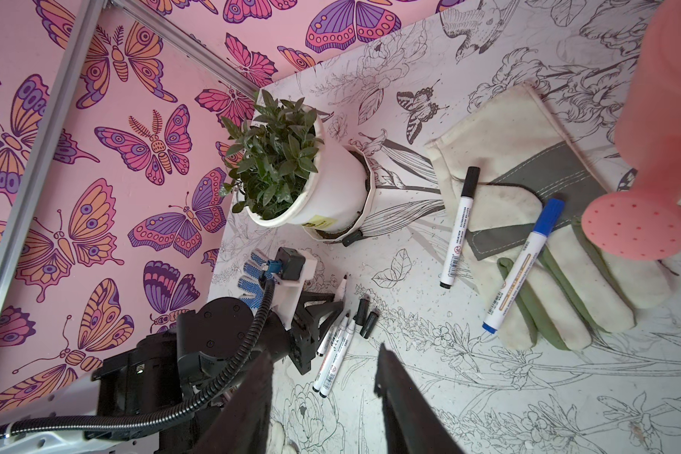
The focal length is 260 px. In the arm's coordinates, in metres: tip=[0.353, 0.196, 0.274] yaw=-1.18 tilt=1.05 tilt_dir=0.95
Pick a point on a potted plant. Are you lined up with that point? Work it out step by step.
Potted plant: pixel (286, 188)
Spot straight below the gripper: (484, 337)
Offset right in the image ≈ -0.131 m
Offset up in the image ≈ 0.148 m
Image right, in the arm's axes = (cos(yaw), sin(yaw)) = (cos(-1.18), sin(-1.18)) = (0.381, -0.925)
Image up, in the arm's axes = (-sin(yaw), cos(yaw)) = (0.925, 0.381)
Move = offset right × image right + offset up × image up = -0.131 × (0.381, -0.925) + 0.148 × (0.925, 0.381) = (0.087, 0.178) m
Target = tip + move = (0.353, 0.196) + (0.087, 0.178) = (0.440, 0.374) m
Distance to move = √(0.087² + 0.178²) = 0.198 m
Lined up (within 0.02 m)? 0.198 ≥ 0.02, so no
